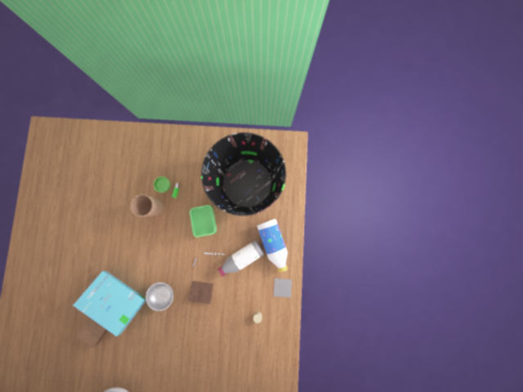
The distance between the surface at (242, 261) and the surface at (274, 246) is 11.4 centimeters.
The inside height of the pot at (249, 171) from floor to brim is 16.7 centimeters.
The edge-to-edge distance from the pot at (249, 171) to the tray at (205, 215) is 5.6 centimeters.
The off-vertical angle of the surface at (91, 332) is 90°.
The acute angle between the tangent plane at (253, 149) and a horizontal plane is 79°.
